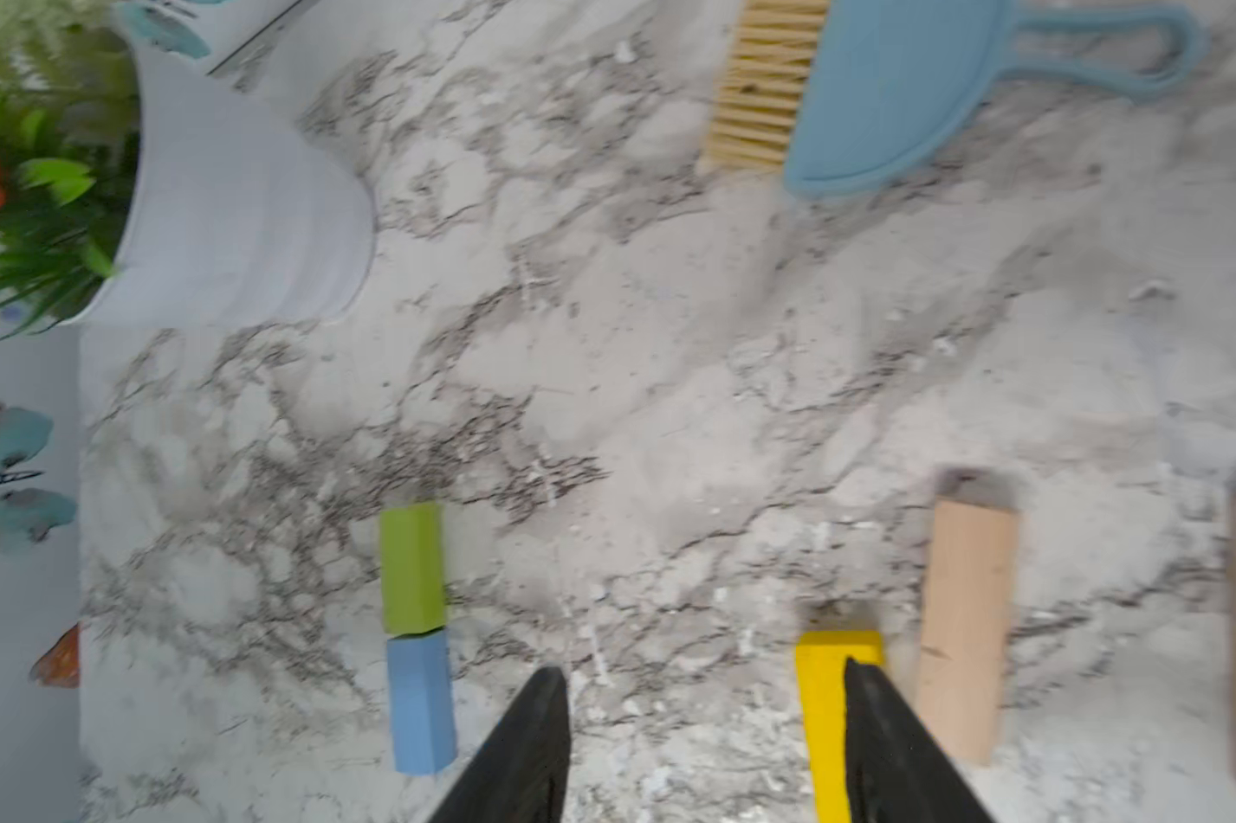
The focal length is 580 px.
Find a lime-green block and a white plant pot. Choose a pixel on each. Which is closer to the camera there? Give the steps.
Lime-green block: at (410, 530), depth ≈ 29.8 cm
White plant pot: at (249, 230), depth ≈ 26.7 cm
Depths: 26.7 < 29.8
Closer to the camera: white plant pot
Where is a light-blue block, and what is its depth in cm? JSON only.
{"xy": [417, 655], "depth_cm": 29.1}
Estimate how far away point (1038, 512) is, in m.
0.19
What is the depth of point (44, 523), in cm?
51.7
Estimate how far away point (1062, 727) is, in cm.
18.6
